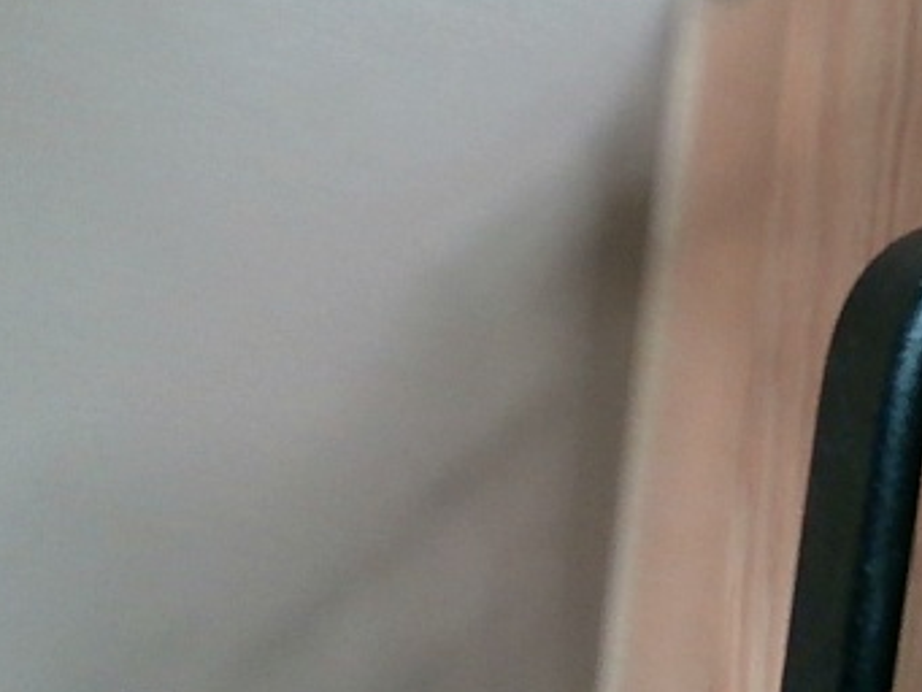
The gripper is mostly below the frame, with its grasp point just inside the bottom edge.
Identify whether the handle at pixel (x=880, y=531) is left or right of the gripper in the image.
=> Right.
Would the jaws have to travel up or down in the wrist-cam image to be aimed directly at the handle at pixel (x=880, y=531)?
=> Up.
